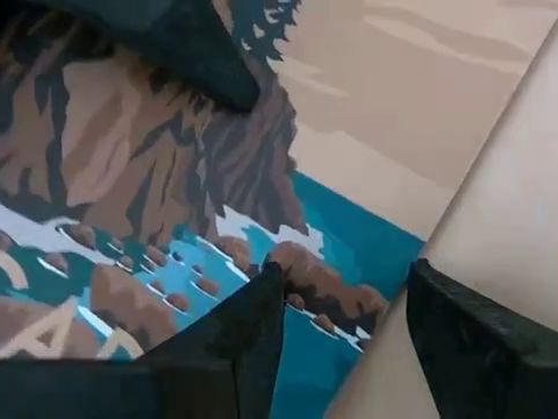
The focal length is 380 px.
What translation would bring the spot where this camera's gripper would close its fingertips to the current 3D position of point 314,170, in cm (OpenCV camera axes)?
(-0.8, -3.1, 1.1)

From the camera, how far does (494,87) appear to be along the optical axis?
0.11 m

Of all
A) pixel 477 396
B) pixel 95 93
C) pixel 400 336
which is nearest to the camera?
pixel 477 396

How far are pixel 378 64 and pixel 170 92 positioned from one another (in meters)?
0.07

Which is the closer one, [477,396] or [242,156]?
[477,396]

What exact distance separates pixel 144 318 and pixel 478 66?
12.8 cm

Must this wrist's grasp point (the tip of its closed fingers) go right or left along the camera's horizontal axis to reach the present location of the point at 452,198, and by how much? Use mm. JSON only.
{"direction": "right", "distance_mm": 32}

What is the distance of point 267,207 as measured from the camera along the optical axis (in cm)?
11.9

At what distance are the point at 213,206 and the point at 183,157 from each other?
0.02 meters

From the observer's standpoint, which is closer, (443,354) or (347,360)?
(443,354)

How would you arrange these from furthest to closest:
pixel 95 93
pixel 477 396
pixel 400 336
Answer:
pixel 95 93
pixel 400 336
pixel 477 396

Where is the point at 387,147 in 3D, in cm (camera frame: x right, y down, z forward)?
(3.4, -2.0, 11.5)

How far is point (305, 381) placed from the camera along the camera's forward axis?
111 millimetres

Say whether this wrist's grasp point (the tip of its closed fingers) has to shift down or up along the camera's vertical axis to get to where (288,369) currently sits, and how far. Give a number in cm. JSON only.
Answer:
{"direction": "down", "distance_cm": 2.9}

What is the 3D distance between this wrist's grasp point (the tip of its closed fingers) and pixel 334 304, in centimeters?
1.0

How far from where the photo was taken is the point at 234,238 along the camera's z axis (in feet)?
0.39

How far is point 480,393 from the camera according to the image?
64 millimetres

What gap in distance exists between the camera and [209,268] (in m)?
0.12

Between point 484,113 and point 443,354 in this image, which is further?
point 484,113

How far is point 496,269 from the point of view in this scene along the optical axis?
0.10 meters

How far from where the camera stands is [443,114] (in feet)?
0.37

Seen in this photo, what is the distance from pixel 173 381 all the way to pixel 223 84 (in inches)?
3.75

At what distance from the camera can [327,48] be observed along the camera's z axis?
0.13 metres

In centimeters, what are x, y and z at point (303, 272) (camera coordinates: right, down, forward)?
(0.8, 1.9, 11.4)

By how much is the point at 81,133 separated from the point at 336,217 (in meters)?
0.09

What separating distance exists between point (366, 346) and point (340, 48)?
0.10 m

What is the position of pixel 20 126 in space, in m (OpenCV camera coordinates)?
(-0.087, -0.028, 0.133)
